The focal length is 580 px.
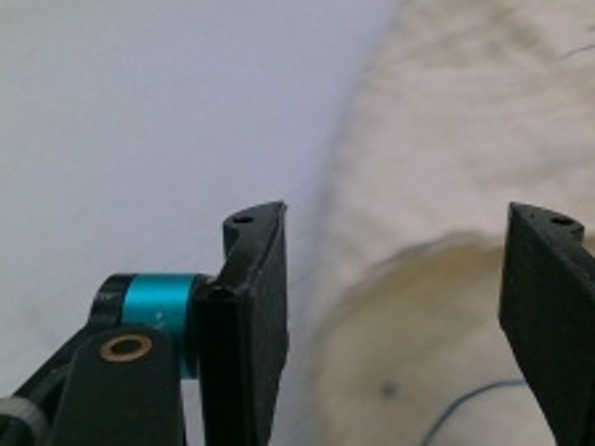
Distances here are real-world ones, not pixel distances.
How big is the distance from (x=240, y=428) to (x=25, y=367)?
84 mm

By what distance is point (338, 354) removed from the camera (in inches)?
5.28

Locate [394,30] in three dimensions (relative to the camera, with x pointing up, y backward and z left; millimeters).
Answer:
(77, -227, -39)

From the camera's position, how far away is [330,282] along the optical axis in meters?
0.132

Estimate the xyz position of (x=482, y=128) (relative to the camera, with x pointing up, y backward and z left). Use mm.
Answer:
(31, -187, -61)

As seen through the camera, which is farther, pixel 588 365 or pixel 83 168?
pixel 83 168

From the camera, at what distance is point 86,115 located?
0.196m

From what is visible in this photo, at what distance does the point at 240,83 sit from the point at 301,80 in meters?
0.022

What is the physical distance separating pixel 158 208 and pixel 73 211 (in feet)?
0.078

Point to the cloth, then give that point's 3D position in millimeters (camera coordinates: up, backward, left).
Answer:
(415, 303), at (-19, -131, -27)

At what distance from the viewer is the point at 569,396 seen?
3.00 inches

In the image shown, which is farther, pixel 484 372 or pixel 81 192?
pixel 81 192

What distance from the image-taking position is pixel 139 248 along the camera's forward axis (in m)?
0.160

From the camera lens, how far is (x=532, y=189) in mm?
170

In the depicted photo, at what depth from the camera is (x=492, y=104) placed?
196 millimetres

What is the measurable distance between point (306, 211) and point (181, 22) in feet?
0.359

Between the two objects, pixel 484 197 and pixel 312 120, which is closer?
pixel 484 197

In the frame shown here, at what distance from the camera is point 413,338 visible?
0.135 m
